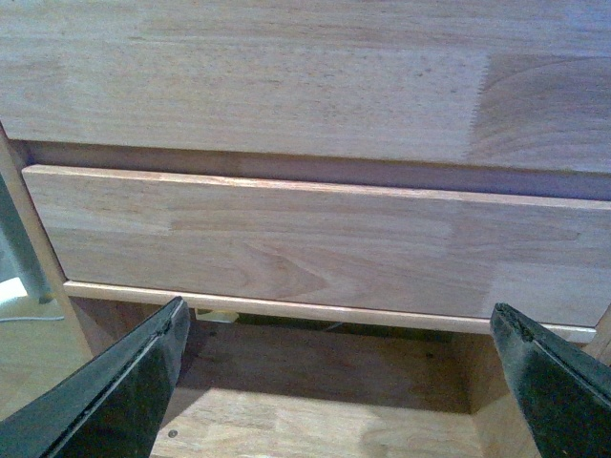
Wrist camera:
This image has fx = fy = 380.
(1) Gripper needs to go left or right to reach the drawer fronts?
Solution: Left
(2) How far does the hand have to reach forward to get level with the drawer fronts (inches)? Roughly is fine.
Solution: About 8 in
